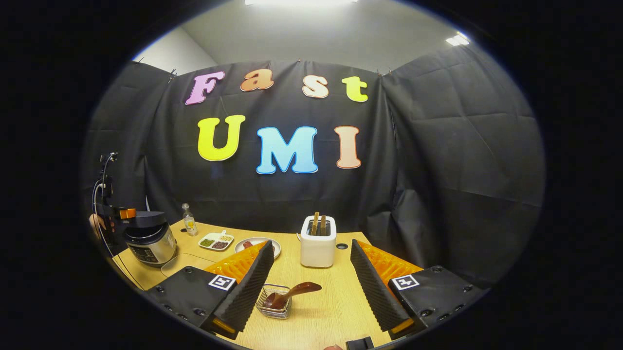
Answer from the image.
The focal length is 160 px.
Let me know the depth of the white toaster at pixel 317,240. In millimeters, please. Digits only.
462

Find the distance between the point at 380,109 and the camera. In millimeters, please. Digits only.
974

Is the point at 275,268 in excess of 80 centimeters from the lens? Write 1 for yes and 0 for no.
0

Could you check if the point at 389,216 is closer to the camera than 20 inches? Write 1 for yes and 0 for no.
0

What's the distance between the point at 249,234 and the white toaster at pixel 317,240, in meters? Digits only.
0.460

